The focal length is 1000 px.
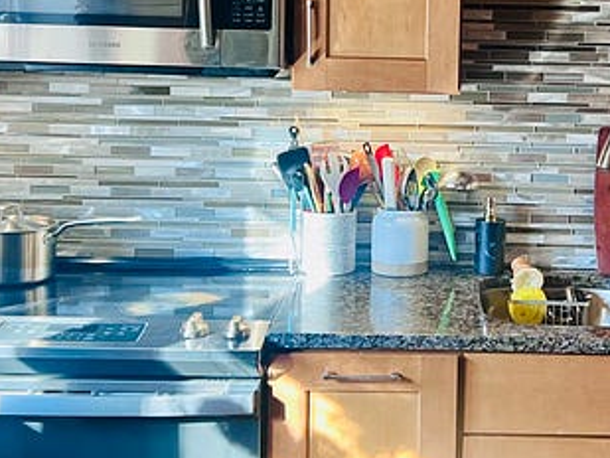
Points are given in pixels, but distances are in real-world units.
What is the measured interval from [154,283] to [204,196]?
256 mm

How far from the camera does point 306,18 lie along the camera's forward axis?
2104mm

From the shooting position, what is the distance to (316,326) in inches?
77.2

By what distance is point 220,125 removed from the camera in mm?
2479

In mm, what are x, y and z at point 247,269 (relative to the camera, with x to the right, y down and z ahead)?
(-134, 94, 2482)

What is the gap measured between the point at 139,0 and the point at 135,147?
1.67 feet

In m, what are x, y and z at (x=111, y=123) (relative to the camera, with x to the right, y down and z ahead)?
(-0.47, -0.26, 2.50)

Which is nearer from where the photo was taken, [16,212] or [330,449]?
[330,449]

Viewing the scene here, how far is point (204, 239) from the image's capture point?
100 inches

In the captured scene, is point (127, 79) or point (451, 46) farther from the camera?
point (127, 79)

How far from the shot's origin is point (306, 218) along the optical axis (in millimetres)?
2327

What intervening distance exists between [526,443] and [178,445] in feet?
2.12

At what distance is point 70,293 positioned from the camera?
7.59ft

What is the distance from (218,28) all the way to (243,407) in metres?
0.76

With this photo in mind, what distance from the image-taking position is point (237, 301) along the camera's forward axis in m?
2.20

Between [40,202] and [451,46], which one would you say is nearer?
[451,46]

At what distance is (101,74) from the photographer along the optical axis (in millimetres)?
2266

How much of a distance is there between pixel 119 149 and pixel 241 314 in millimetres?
653

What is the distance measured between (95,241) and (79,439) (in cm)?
72

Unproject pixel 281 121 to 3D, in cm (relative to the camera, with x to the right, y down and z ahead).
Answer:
(-6, -26, 246)

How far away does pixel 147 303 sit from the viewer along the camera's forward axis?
2.22 meters
